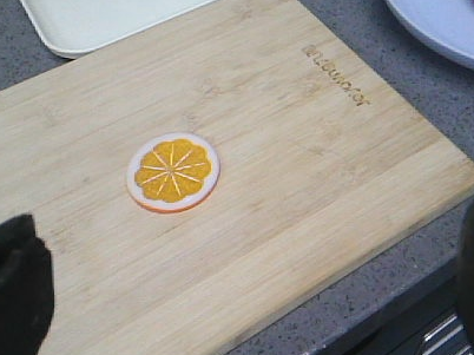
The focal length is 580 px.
With the orange slice located at <172, 171> as the goal, is the required motion of the wooden cutting board located at <335, 169> to the left or to the right in the image? left
Looking at the gripper camera image, is the orange slice located at <172, 171> narrower than 2.8 cm? True or false? false
